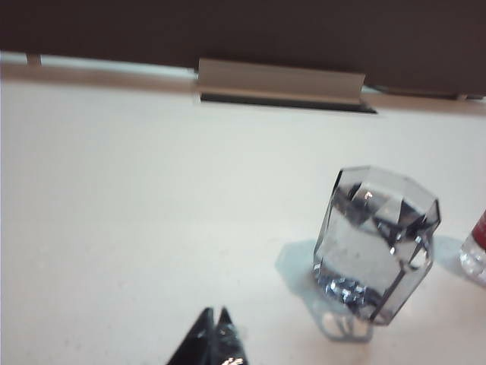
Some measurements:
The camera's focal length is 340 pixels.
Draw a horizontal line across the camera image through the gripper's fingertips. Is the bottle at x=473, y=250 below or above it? Above
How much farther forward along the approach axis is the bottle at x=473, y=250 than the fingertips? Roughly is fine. 0.21 metres
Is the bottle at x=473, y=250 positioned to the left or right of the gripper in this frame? Right
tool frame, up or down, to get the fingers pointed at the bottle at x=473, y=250 Down
